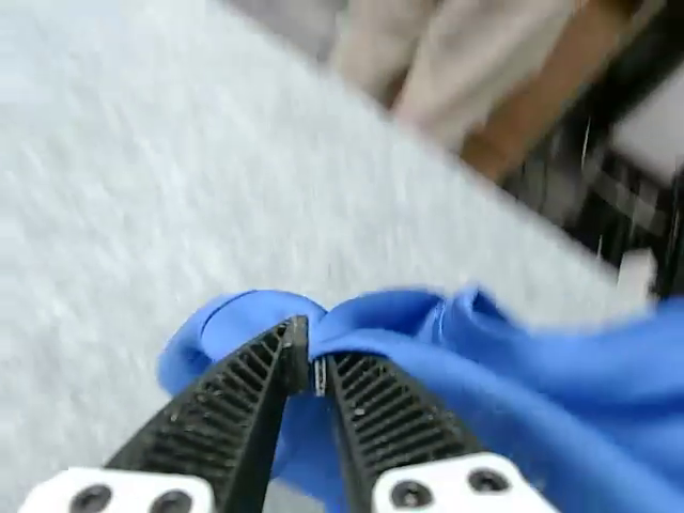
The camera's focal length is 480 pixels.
<question>Of the spot at (262, 384) and the spot at (669, 166), which sits deeper in the scene?</question>
<answer>The spot at (669, 166).</answer>
<question>between the spot at (493, 238) and the spot at (134, 359) which is further from camera</question>
<answer>The spot at (493, 238).</answer>
<question>What's the range from the camera to the spot at (121, 180)?</question>
<answer>420 mm.</answer>
<question>Depth to the spot at (34, 224), please.</question>
<answer>381 mm.</answer>
<question>camera to the spot at (106, 237) distance pls</question>
<answer>388 mm.</answer>
<question>Please compute the straight-line distance between the spot at (34, 224) and the spot at (106, 237).</question>
<answer>54 mm.</answer>
